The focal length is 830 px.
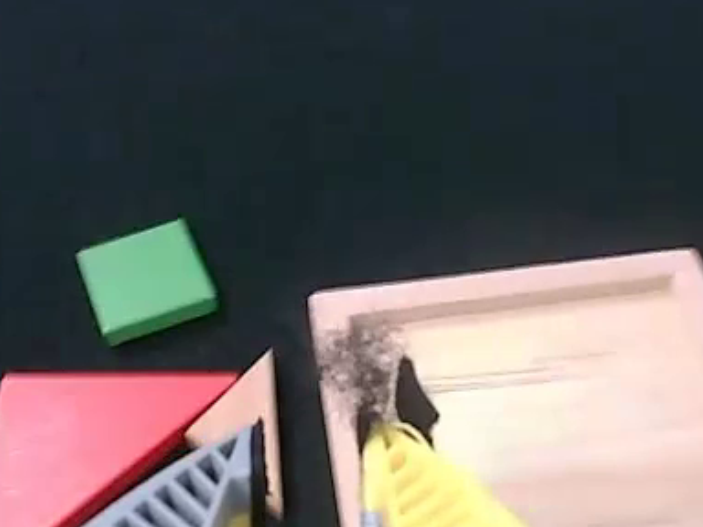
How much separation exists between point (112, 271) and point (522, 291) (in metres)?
0.124

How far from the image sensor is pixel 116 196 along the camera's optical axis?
11.00 inches

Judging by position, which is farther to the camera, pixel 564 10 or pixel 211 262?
pixel 564 10

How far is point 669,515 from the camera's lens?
21.3 cm

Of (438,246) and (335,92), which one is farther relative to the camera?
(335,92)

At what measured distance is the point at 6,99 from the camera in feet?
1.015

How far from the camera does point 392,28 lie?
1.094ft

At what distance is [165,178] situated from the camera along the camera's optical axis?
0.285m

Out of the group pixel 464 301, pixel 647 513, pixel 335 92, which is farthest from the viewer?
pixel 335 92

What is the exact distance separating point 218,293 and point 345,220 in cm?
4.9

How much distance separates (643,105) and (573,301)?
9.2 centimetres

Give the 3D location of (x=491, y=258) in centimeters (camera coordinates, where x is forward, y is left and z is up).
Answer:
(26.4, -4.4, 0.1)

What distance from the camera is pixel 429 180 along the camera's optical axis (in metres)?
0.285

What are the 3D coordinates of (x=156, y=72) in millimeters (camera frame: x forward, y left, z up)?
(319, 75, 73)

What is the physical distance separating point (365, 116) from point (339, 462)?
0.136 m

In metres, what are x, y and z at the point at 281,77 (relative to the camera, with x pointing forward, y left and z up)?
(0.316, 0.027, 0.070)

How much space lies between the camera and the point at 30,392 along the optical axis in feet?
0.729

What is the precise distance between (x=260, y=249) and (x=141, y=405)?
0.068m

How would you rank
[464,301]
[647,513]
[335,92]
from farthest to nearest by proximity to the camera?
[335,92]
[464,301]
[647,513]

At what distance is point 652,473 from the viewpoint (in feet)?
0.723

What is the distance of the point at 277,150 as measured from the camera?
293mm

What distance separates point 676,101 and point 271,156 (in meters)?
0.145
